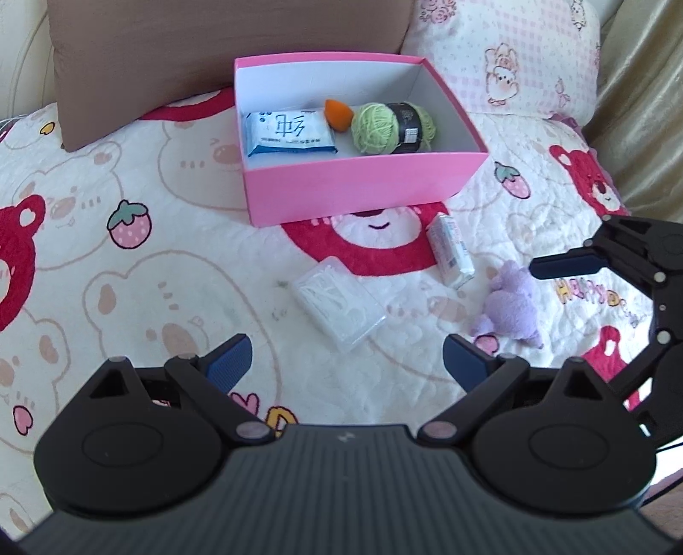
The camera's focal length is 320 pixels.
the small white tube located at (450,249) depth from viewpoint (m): 0.363
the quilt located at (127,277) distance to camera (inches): 12.1
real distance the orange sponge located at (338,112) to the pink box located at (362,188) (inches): 6.1
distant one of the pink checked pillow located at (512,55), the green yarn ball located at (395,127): pink checked pillow
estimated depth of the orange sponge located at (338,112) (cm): 42.1
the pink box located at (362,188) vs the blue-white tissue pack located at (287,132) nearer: pink box
